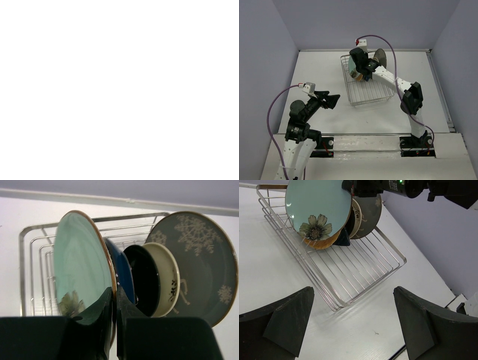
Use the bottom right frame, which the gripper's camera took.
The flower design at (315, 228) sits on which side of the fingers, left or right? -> My answer: left.
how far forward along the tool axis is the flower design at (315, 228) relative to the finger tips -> Around 25.9 cm forward.
